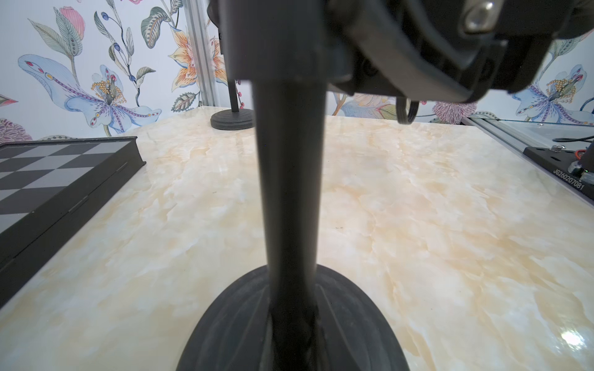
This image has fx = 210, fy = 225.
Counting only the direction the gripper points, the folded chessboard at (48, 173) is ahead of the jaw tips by 12.3 centimeters.
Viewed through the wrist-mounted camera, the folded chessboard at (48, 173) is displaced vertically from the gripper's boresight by 0.2 centimeters up.
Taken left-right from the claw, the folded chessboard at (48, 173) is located 24.1 centimeters to the left.
